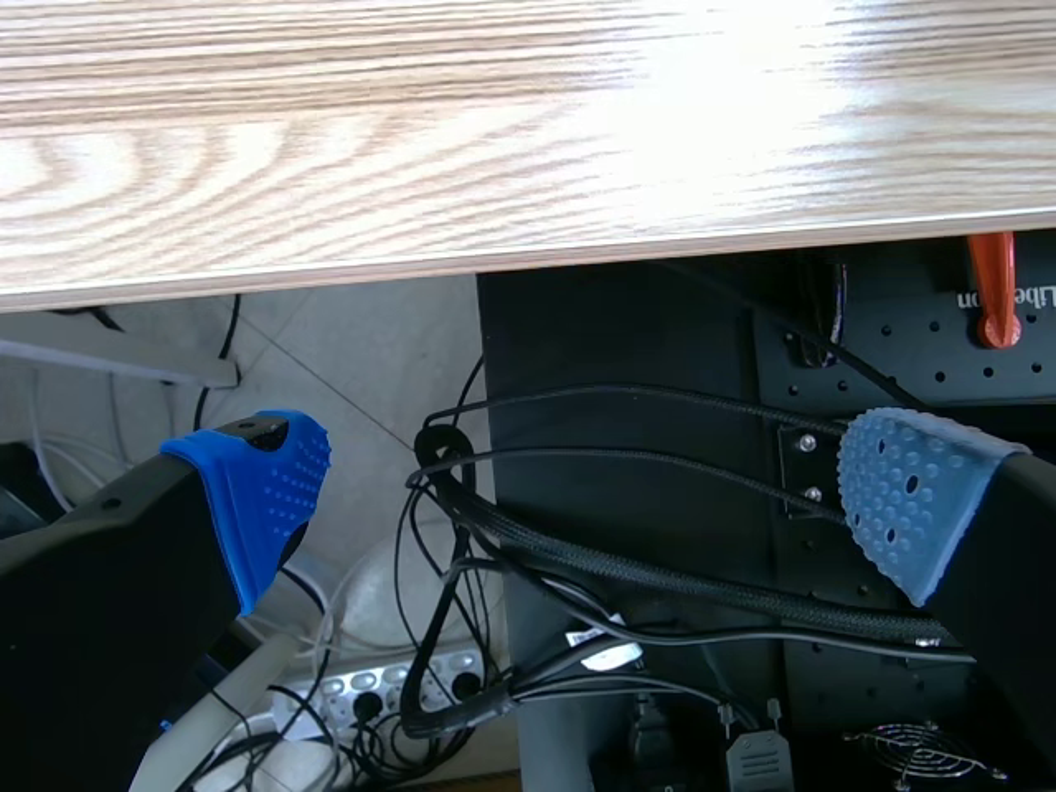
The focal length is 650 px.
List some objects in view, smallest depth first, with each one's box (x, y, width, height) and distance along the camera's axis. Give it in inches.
metal fan guard: [845, 724, 161, 65]; 13.5 in
orange clamp handle: [969, 233, 52, 117]; 14.2 in
white power strip: [271, 644, 212, 97]; 31.3 in

